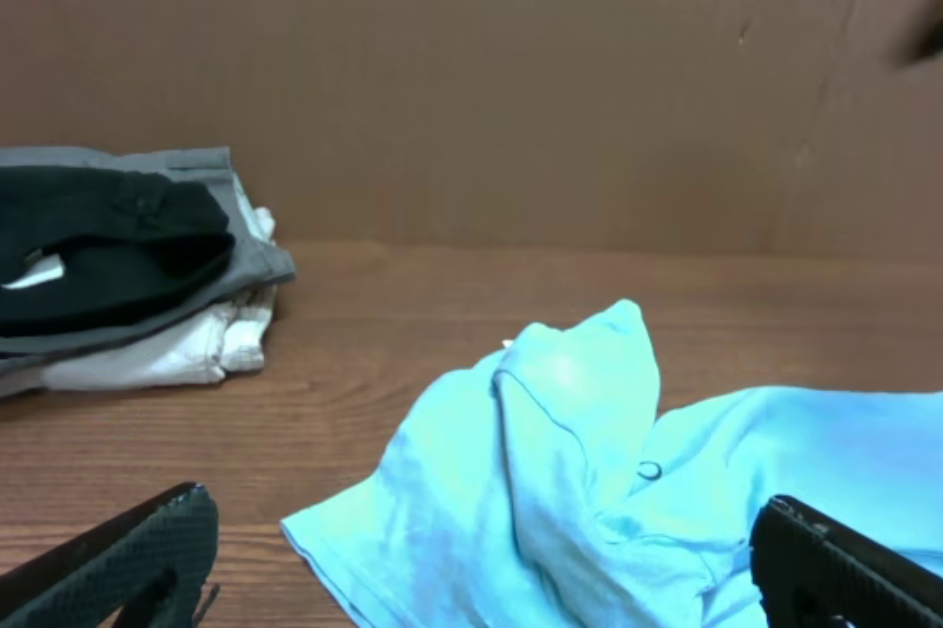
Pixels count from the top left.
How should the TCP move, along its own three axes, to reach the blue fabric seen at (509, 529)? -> Shift 0.4 in right, 5.6 in down and 5.1 in forward.
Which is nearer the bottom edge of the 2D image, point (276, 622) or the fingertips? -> Point (276, 622) is closer to the bottom edge than the fingertips.
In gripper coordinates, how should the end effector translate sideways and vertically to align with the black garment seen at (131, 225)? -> To line the gripper up with the black garment seen at (131, 225) in its own frame, it should move 9.4 in left and 1.5 in down.
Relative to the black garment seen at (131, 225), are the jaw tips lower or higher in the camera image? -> In the camera image, the jaw tips appear lower than the black garment seen at (131, 225).
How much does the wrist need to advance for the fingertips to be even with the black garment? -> 11.4 in forward.
